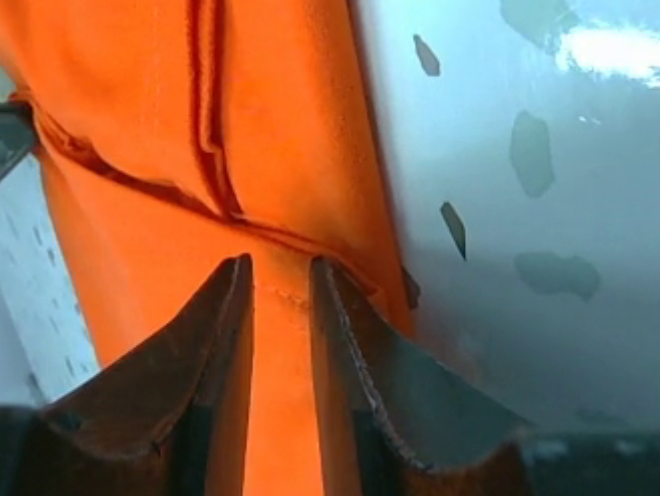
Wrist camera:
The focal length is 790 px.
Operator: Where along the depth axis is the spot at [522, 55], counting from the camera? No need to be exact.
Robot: Approximately 4 inches
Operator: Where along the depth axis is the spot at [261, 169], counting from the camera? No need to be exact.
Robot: Approximately 6 inches
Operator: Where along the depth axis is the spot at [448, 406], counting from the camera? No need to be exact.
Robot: Approximately 3 inches
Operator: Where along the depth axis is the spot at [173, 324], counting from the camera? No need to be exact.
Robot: Approximately 4 inches
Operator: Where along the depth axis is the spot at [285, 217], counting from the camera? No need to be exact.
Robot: Approximately 6 inches
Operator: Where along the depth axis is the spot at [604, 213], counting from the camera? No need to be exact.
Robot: Approximately 4 inches
